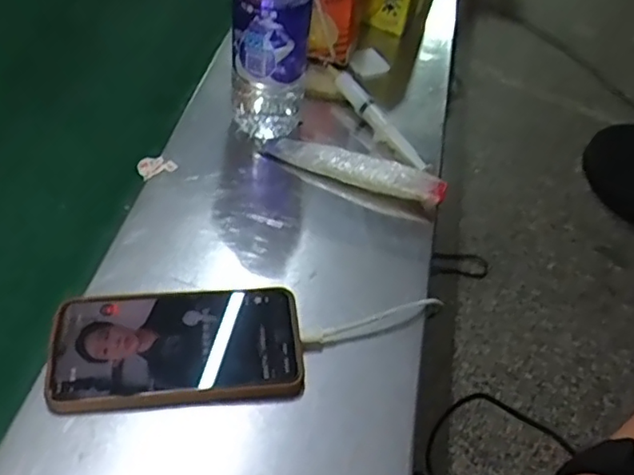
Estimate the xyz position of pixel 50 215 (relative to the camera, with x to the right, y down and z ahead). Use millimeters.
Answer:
(-212, -18, 482)

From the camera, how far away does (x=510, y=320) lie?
50.29 inches

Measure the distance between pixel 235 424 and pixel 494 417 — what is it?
3.031 ft

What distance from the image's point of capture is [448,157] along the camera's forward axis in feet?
4.834

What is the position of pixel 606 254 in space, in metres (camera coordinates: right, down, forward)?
(0.663, 0.039, 1.390)

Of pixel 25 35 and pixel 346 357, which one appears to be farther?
pixel 25 35

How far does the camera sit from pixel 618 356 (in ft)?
4.060

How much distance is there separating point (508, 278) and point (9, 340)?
1.096 m

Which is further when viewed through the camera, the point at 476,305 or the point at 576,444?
the point at 476,305

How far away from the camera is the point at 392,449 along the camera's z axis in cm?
37.8

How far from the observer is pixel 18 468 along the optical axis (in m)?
0.345

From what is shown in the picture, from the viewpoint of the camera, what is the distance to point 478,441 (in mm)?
1110

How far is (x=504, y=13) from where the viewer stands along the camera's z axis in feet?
6.484

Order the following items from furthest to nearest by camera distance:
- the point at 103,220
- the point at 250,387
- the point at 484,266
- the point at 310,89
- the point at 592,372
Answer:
the point at 484,266 > the point at 592,372 > the point at 310,89 > the point at 103,220 > the point at 250,387

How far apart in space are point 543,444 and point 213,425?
0.930m

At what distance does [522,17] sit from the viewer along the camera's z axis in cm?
205.1

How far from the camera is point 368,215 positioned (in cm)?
51.8

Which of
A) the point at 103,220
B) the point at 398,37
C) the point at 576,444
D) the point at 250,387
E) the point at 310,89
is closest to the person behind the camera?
the point at 250,387

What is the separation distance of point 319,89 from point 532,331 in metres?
0.894

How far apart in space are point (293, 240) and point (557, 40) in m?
2.082

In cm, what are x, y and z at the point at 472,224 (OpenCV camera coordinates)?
(37.2, -3.2, 144.9)

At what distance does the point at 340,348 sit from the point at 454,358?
836 millimetres

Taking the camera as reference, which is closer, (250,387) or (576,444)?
(250,387)
